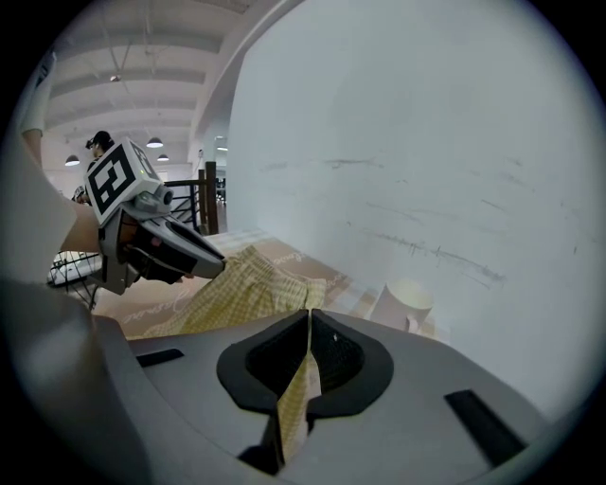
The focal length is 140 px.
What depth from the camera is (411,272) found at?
263 millimetres

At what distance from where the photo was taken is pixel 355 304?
0.925 ft

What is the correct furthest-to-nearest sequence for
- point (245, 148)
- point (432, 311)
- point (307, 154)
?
point (245, 148) → point (307, 154) → point (432, 311)

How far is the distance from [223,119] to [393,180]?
14.442 ft

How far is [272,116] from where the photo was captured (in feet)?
1.538

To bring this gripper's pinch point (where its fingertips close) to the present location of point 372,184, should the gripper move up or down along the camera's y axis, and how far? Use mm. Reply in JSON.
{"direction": "up", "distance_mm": 180}

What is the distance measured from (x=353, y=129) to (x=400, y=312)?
38.7cm

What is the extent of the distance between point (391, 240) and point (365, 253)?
0.230ft

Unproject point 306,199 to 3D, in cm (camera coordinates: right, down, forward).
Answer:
(-0.8, -13.1, 43.5)

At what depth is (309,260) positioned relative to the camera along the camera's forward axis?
1.438 feet

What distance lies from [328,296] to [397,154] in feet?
1.091

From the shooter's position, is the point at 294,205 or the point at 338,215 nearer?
the point at 338,215

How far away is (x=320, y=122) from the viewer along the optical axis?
0.338 metres

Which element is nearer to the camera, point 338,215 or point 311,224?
point 338,215

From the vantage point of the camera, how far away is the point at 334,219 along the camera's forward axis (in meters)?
0.377

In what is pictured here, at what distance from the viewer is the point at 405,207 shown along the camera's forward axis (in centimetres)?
25.2

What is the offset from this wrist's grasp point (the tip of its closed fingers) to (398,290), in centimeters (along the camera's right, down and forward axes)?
(14.3, 2.2, 8.5)

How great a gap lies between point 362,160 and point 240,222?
788 millimetres

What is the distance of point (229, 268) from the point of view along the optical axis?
6.09 inches

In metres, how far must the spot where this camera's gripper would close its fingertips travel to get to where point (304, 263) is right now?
0.313

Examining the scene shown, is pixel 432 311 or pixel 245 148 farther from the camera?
pixel 245 148

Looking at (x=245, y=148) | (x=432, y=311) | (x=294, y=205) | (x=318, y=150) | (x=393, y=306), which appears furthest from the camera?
(x=245, y=148)

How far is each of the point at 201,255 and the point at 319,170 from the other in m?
0.358

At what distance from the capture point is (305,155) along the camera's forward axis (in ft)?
1.317

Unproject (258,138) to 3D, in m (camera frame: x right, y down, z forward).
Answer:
(-0.231, -0.475, 0.560)

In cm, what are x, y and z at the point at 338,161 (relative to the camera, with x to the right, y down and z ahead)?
(7.5, -20.3, 33.3)

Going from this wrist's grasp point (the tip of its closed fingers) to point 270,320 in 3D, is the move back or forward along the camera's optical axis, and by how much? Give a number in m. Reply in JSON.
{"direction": "back", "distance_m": 0.021}
